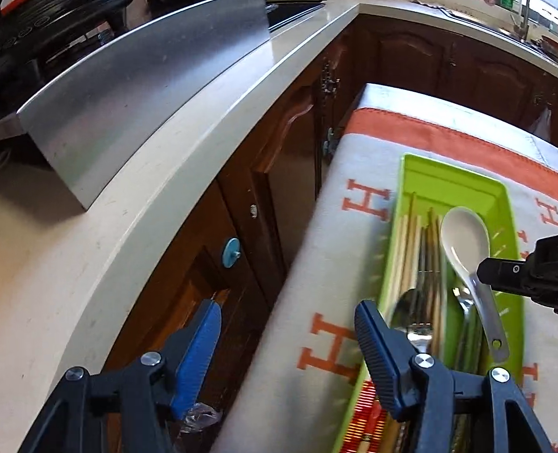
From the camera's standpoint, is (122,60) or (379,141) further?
(379,141)

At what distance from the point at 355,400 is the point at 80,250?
0.19m

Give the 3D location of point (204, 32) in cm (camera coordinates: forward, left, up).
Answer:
(22.0, 7.5, 19.5)

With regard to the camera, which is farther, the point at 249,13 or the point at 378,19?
the point at 378,19

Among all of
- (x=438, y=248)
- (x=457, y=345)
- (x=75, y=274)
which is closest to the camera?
(x=75, y=274)

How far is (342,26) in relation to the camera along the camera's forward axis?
1.614ft

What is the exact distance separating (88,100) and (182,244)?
0.15 meters

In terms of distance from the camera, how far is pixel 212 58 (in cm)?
24.5

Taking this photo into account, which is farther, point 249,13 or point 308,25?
point 308,25

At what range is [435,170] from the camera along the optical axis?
0.23 meters

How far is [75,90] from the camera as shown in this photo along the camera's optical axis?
0.12m

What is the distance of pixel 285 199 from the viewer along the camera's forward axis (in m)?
0.47

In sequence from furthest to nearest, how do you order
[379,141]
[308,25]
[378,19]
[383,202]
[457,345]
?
[378,19] > [308,25] > [379,141] > [383,202] > [457,345]

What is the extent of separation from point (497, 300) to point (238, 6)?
0.41 meters

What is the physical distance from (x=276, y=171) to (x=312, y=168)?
0.641 feet

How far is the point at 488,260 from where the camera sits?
0.484ft

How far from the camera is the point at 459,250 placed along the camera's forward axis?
0.17m

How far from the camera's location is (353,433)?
0.14 m

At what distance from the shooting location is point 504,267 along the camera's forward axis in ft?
0.43

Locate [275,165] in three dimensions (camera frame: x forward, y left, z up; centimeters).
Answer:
(40.1, 0.5, 9.0)

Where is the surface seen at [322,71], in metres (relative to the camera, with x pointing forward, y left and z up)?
(0.495, -0.087, 0.317)

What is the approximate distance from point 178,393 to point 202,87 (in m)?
0.27

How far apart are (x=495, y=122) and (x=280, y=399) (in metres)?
0.53
